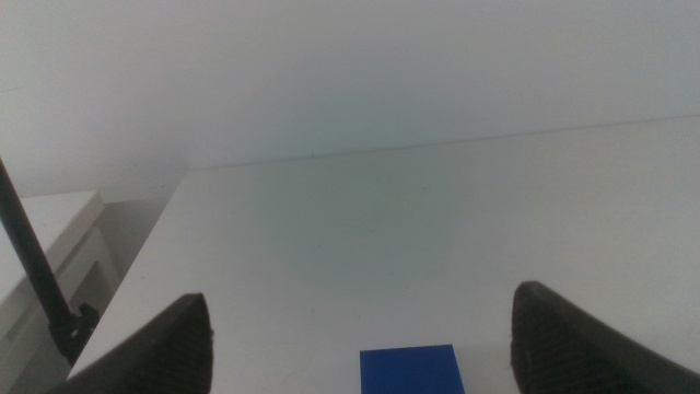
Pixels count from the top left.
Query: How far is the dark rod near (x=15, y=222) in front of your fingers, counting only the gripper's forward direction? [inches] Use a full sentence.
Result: The approach-axis offset between the TCP and the dark rod near (x=15, y=222) is 11.6 in.
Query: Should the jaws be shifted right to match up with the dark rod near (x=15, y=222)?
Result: Nope
